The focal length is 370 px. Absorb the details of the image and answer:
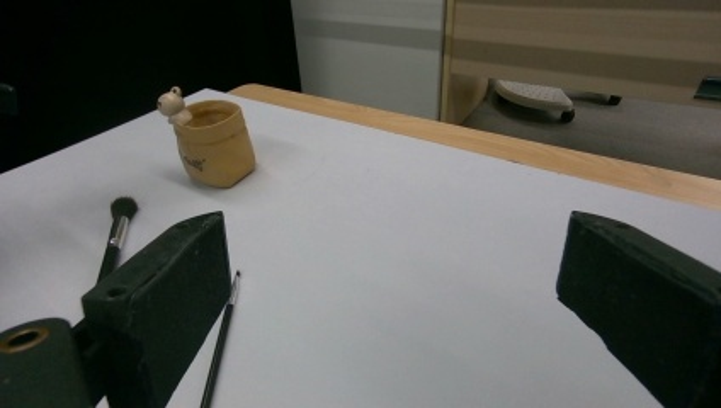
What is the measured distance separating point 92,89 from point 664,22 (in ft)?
5.257

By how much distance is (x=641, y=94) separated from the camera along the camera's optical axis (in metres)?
1.177

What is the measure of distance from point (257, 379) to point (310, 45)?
1644mm

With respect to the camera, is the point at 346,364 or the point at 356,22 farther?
the point at 356,22

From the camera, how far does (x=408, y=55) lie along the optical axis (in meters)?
1.484

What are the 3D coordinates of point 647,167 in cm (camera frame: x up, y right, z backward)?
(4.1, 33.0, -42.2)

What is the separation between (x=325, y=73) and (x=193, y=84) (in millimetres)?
654

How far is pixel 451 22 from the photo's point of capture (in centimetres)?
137.3

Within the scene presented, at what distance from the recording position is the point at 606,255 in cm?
7.8

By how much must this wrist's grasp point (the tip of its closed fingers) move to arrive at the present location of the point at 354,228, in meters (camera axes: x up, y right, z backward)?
(-0.017, -0.014, -0.237)

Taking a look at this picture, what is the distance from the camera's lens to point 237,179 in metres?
0.418

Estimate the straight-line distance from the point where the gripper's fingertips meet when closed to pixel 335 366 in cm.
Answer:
16.6

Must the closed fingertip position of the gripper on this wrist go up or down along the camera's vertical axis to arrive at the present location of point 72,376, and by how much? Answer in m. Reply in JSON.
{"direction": "down", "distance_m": 0.016}

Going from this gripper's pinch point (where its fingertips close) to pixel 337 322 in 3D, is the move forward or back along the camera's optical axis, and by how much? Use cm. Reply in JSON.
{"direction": "forward", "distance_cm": 15.7}

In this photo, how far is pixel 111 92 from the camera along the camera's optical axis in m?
1.024

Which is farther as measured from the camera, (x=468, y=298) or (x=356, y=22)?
(x=356, y=22)

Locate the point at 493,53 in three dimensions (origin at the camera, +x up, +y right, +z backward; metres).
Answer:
(0.554, 0.495, -1.360)

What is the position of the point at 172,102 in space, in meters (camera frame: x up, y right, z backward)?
(0.103, -0.192, -0.378)

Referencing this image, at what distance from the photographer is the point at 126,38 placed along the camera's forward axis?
40.03 inches

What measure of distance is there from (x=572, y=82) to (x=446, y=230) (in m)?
1.224

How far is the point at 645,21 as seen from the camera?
1.071m

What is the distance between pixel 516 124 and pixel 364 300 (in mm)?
1690

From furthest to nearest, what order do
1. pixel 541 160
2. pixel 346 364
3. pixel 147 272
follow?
pixel 541 160 → pixel 346 364 → pixel 147 272

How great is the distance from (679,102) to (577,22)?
0.398m

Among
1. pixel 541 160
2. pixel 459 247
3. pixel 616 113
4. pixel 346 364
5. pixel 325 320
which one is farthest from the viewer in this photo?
pixel 616 113

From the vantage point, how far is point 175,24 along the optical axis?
1115 millimetres

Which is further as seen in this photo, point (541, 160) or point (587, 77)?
point (587, 77)
